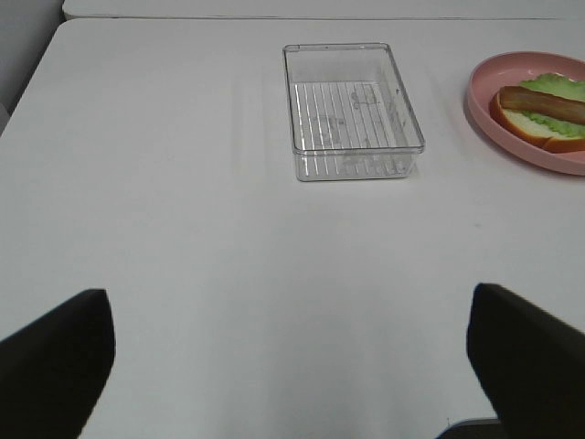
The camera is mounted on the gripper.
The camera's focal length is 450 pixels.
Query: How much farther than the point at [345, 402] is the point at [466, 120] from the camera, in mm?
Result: approx. 216 mm
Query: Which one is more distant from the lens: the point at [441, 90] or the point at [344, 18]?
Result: the point at [344, 18]
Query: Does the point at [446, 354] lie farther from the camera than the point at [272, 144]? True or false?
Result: false
